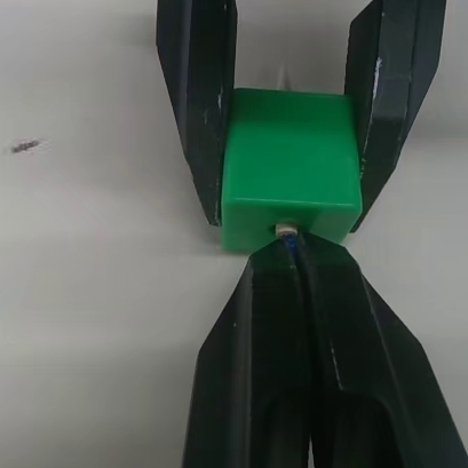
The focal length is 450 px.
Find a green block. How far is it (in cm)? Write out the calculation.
Pixel: (292, 161)
Endpoints: (224, 170), (358, 170)
Span in the image = 358 - 224 = 134 px
Actual span ≈ 2.8 cm
Depth = focal length × actual span / span in the image = 450 × 2.8 / 134 = 9.4 cm
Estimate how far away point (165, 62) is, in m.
0.095
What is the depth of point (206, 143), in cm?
9.8
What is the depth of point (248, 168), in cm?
9.5
